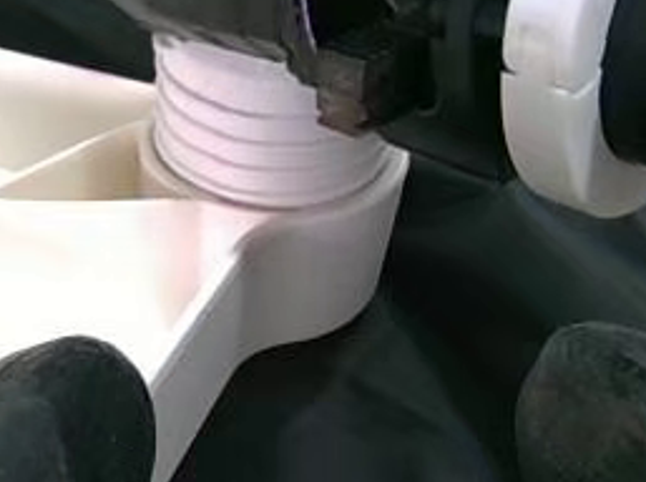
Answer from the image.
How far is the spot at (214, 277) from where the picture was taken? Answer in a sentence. The distance between the lens and the spot at (214, 277) is 20.0 cm.
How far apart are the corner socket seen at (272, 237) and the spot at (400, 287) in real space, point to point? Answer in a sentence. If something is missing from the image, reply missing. The direct distance between the corner socket seen at (272, 237) and the spot at (400, 287) works out to 5.9 cm.
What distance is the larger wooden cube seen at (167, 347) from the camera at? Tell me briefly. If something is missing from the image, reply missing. missing
